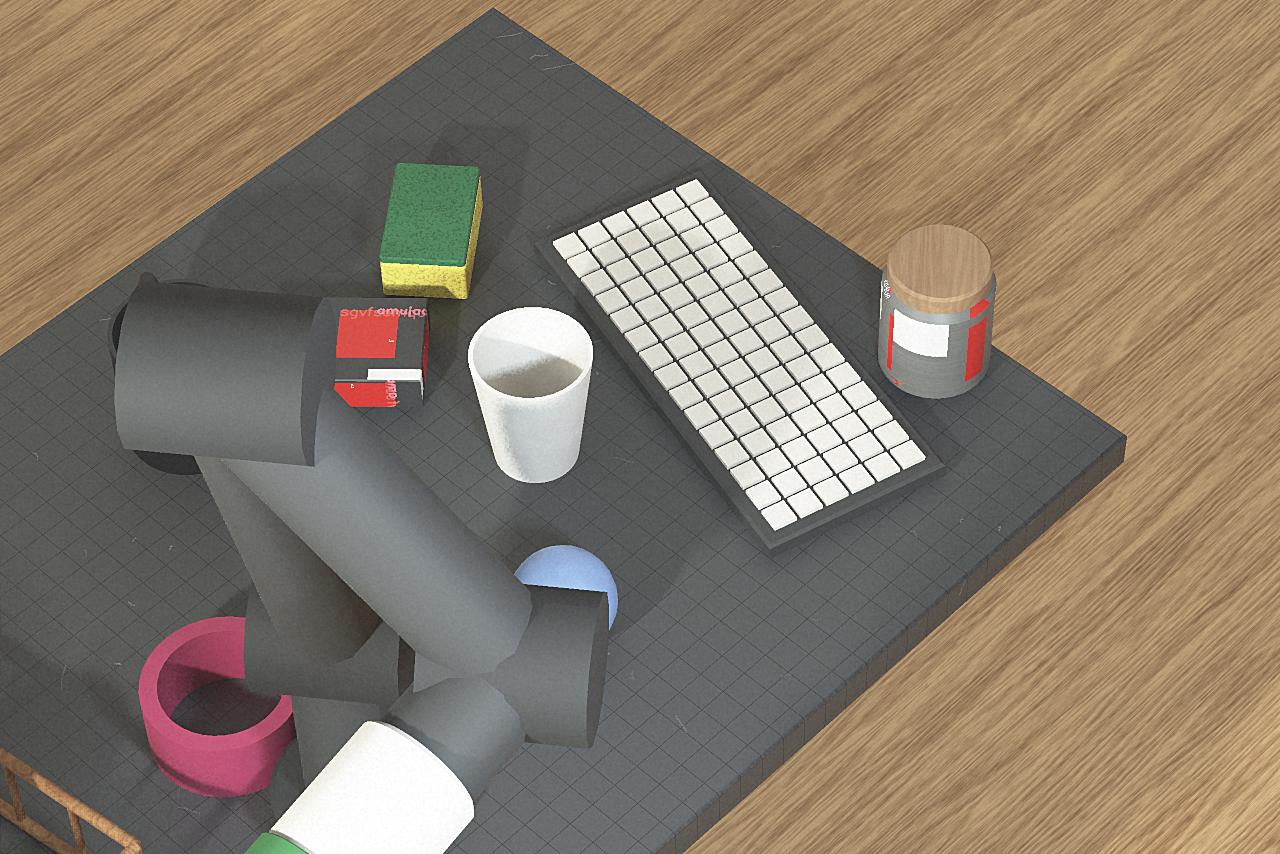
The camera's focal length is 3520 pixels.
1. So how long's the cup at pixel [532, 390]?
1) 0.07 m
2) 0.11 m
2
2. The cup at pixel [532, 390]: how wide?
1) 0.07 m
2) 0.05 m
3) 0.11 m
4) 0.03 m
1
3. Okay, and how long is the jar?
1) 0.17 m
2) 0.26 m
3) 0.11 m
3
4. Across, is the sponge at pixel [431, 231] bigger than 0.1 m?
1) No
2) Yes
1
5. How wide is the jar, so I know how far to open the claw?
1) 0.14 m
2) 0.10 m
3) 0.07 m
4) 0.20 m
3
